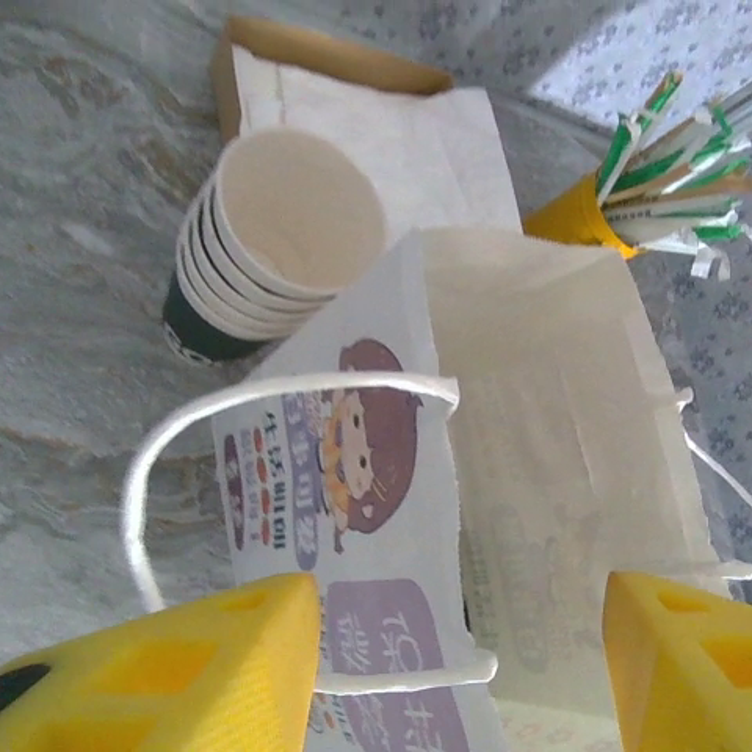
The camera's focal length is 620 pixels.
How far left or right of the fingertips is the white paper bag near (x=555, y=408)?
The side offset from the fingertips to the white paper bag near (x=555, y=408) works out to 4.8 centimetres to the right.
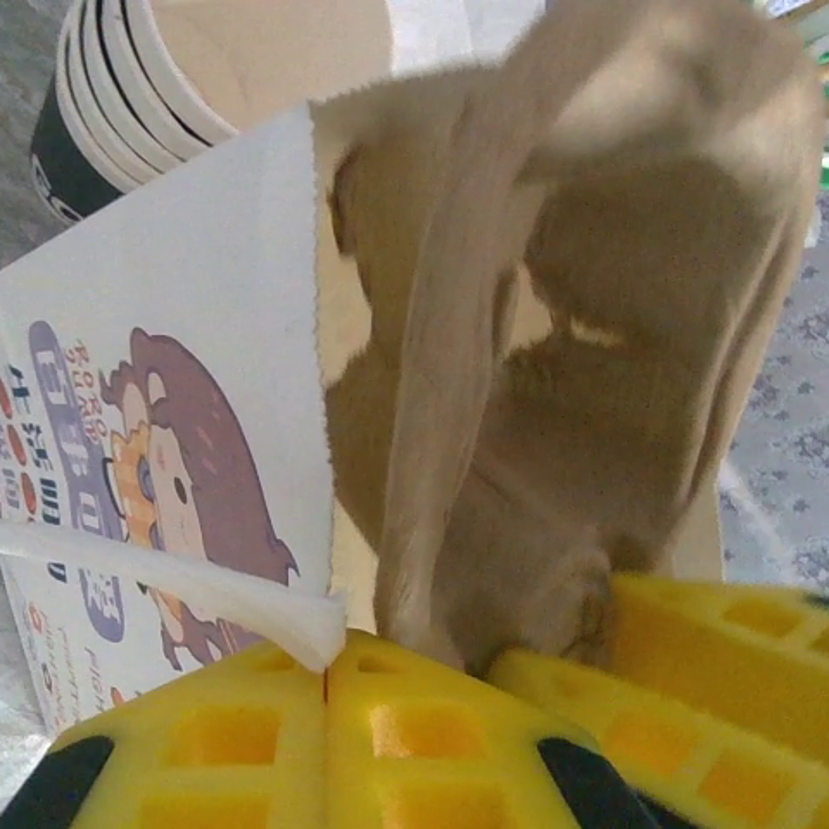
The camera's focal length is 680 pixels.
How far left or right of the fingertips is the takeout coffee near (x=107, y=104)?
The side offset from the fingertips to the takeout coffee near (x=107, y=104) works out to 6.8 centimetres to the left.
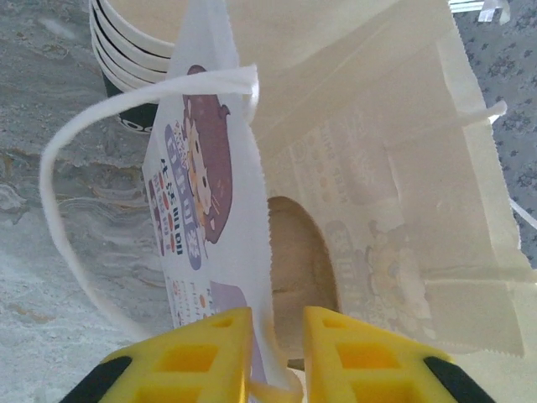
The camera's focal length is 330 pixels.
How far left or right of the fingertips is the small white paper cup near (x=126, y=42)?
The side offset from the fingertips to the small white paper cup near (x=126, y=42) works out to 9.0 centimetres to the left.
